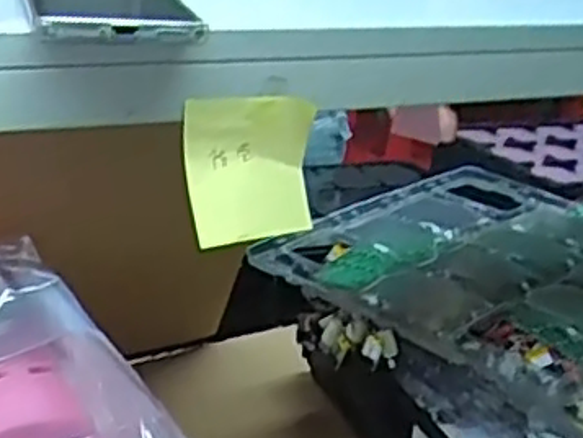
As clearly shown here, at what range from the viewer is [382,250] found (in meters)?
0.882

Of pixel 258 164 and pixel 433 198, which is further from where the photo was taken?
pixel 433 198

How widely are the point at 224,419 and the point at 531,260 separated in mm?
363

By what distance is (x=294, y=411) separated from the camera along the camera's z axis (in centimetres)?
96.3

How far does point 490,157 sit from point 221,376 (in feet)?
1.896

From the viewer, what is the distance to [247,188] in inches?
19.26

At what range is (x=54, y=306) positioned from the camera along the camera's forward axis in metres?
0.725

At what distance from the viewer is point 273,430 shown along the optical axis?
953 millimetres

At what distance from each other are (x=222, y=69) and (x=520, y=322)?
1.453 ft

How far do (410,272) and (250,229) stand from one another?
40.5 centimetres

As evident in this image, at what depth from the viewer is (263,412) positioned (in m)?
0.974

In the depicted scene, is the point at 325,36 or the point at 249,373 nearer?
the point at 325,36

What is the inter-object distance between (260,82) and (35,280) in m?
0.350

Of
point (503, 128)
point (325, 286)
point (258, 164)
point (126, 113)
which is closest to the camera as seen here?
point (126, 113)

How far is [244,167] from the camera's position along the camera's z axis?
19.20 inches

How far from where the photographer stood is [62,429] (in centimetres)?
66.2

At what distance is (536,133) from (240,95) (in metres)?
1.169

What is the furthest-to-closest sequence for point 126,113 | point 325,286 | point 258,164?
point 325,286, point 258,164, point 126,113

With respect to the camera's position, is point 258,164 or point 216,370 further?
point 216,370

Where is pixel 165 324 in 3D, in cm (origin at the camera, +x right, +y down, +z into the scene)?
(-14.2, 11.9, 104.4)

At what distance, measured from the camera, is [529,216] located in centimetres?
100.8

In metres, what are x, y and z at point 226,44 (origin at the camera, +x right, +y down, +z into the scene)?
(-0.032, -0.085, 0.452)

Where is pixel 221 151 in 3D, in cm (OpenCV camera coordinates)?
(-3.6, -3.5, 47.9)
